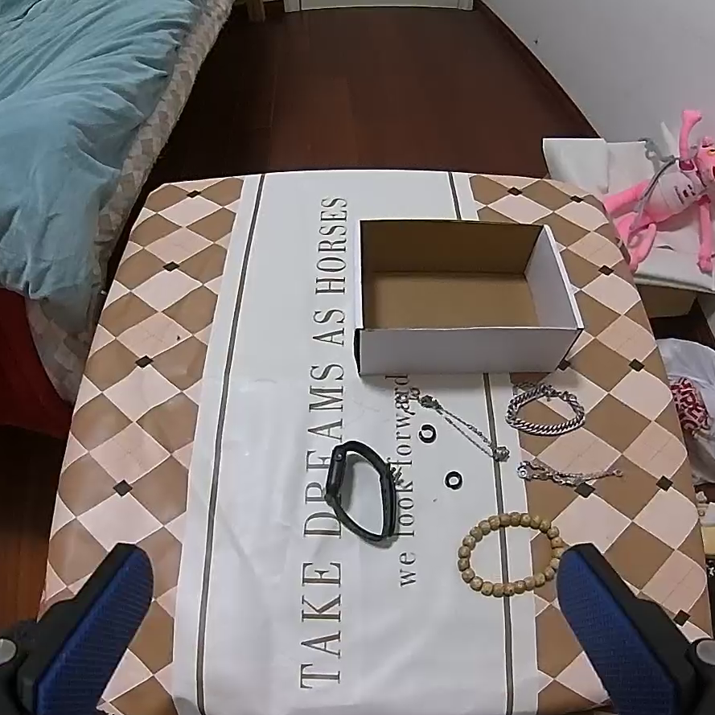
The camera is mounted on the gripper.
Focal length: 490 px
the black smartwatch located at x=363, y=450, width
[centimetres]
5.4 centimetres
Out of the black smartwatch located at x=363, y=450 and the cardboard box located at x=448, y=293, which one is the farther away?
the cardboard box
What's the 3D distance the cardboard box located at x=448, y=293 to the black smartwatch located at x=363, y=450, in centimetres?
18.4 centimetres
